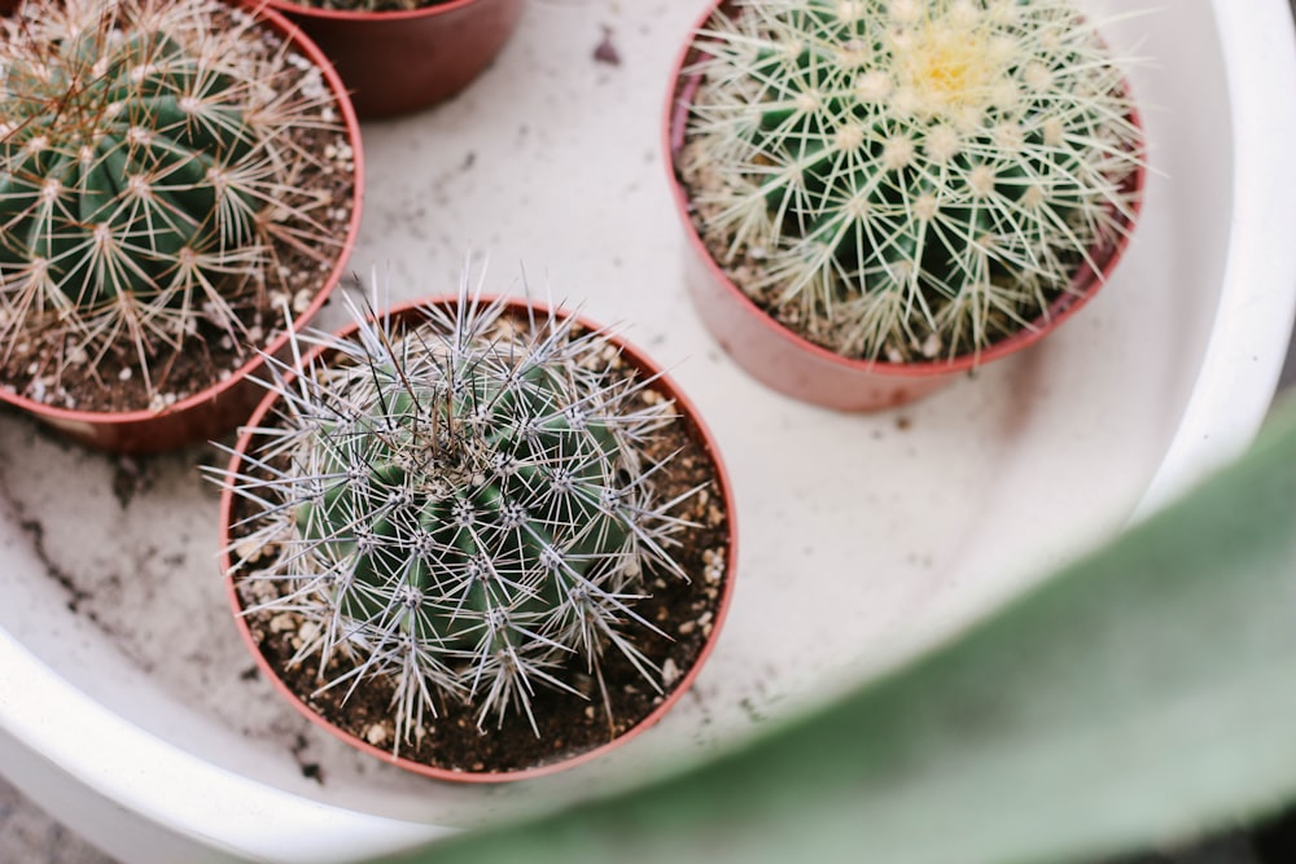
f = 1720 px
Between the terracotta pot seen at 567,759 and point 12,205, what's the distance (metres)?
They're about 0.144 metres apart.
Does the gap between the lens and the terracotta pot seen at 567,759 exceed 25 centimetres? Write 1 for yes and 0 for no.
1
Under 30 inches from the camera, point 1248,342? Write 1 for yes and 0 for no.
1
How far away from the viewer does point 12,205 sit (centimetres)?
Estimated at 31.4 centimetres.
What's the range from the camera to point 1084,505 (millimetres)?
Maybe 370 millimetres.
